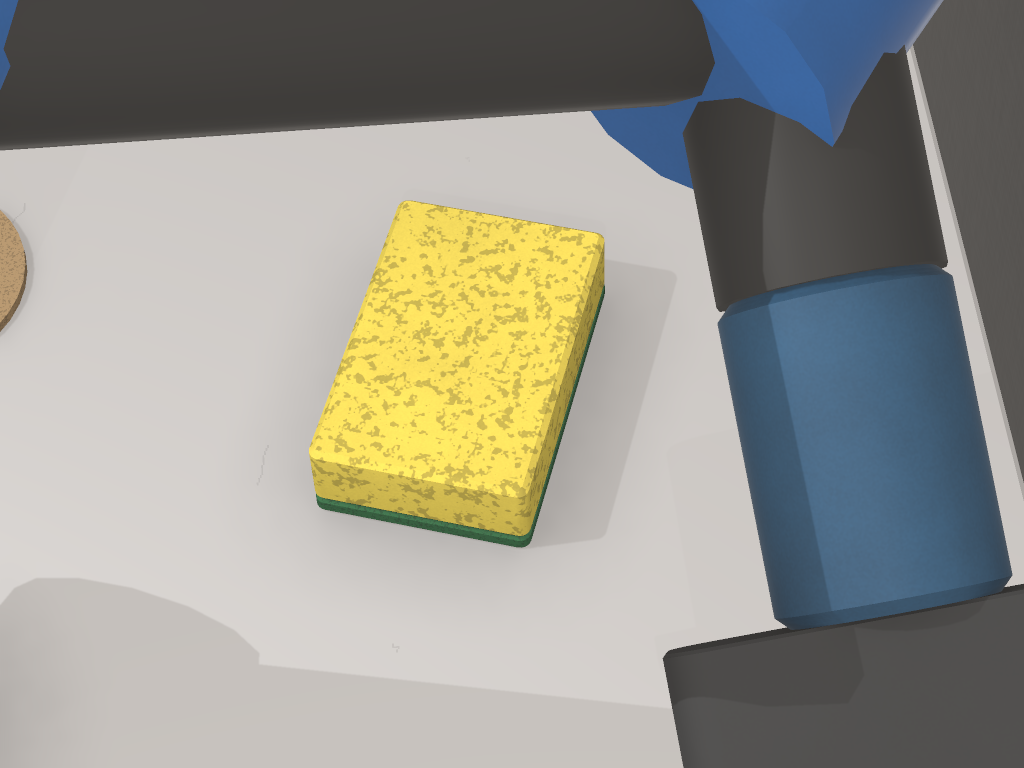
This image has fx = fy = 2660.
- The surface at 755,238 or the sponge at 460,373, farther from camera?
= sponge at 460,373
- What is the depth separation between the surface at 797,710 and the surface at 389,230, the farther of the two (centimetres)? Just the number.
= 35.1
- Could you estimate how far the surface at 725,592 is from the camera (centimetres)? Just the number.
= 85.9
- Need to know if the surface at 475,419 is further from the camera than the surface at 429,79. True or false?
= True
